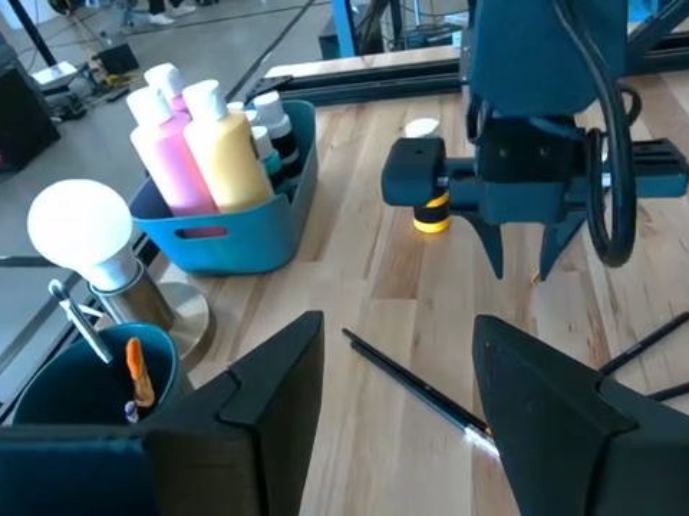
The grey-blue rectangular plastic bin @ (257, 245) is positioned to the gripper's left.
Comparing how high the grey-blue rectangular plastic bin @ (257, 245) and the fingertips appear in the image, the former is higher.
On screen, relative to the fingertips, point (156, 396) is lower.
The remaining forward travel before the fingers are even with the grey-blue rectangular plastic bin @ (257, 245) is 28.2 centimeters.
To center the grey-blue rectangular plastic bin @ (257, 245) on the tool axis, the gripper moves 9.9 centimeters left and 6.8 centimeters down.
